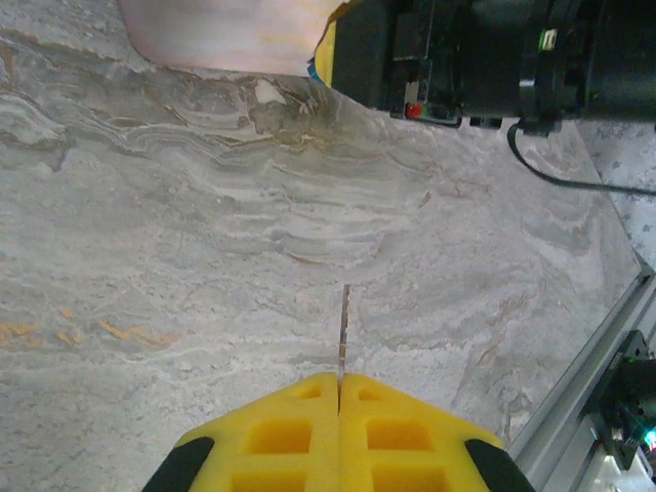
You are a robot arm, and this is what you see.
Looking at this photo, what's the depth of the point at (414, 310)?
The depth is 28.0 cm.
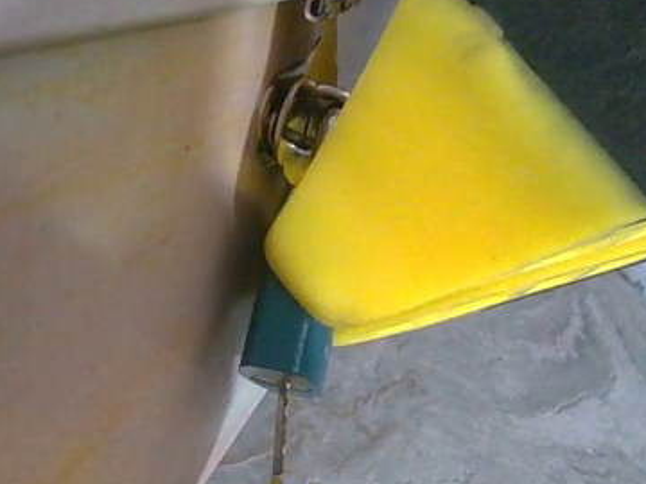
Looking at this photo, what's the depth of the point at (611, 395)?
The depth is 44.4 cm.
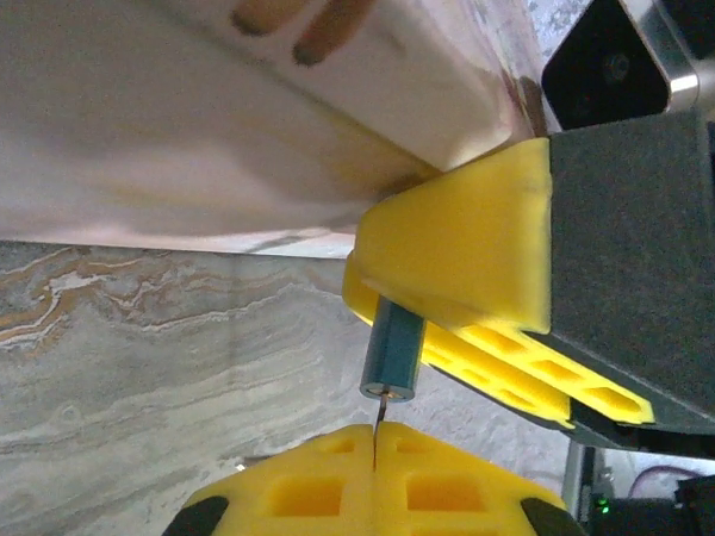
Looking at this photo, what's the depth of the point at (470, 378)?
The depth is 11.9 cm.
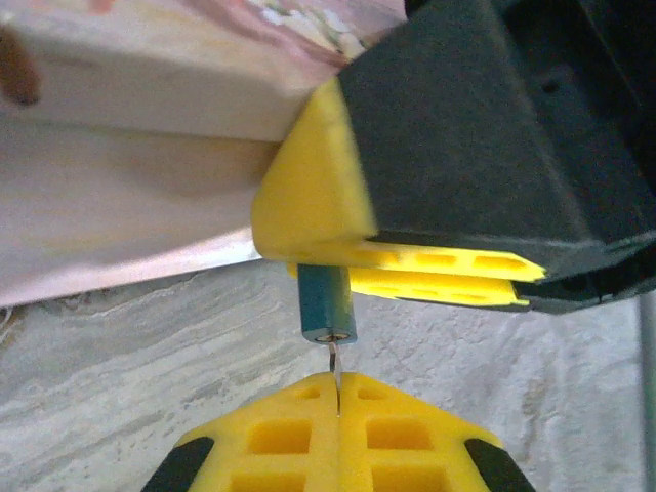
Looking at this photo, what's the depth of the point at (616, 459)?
The depth is 22.4 cm.
